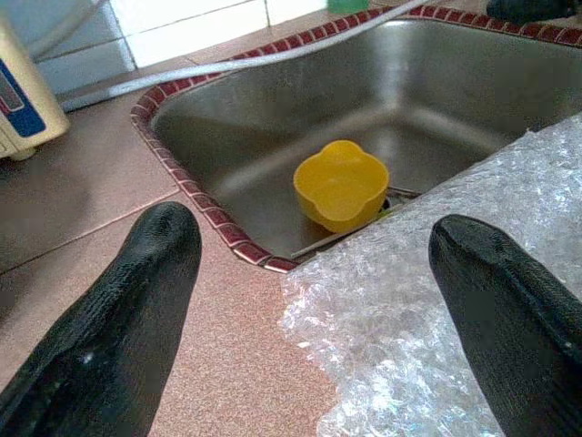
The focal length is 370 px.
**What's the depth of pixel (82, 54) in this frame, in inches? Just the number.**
15

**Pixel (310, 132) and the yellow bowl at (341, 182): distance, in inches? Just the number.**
5

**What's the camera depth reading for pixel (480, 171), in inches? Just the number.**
6

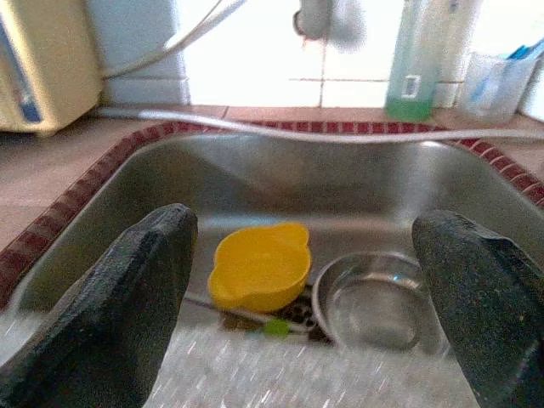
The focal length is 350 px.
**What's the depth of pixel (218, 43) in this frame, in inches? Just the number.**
17

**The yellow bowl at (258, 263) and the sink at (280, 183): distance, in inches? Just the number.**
5

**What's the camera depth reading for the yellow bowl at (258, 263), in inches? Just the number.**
14

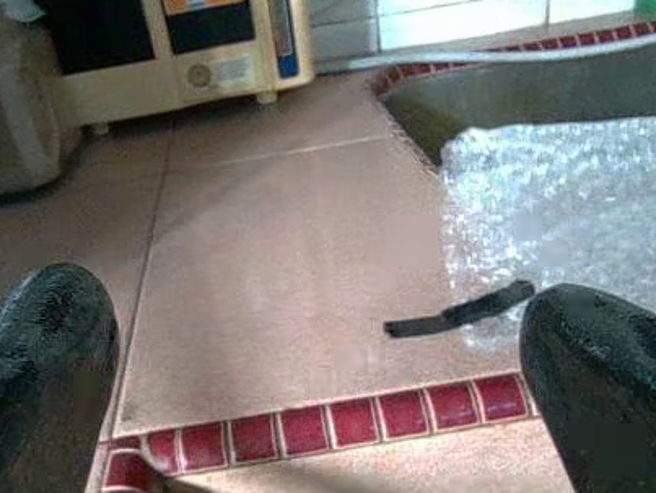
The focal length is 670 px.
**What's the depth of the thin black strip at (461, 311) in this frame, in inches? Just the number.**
11

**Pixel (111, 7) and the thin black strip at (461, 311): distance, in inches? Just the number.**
15

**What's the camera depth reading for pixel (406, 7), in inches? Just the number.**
28

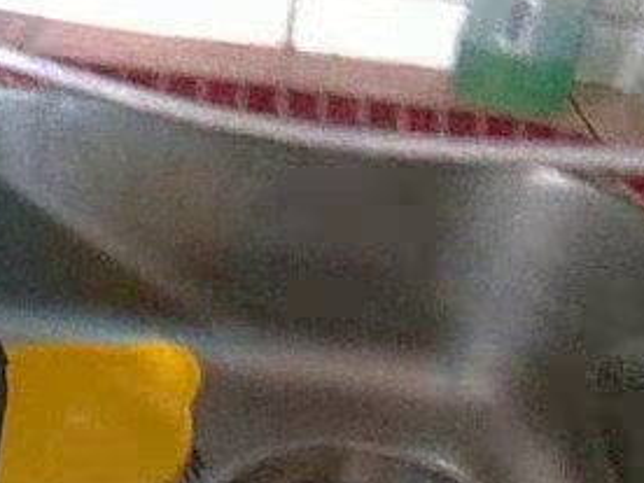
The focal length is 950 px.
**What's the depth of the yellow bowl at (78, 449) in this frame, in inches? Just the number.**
14

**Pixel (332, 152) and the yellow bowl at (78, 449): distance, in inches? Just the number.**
7

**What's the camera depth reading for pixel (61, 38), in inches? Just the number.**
18

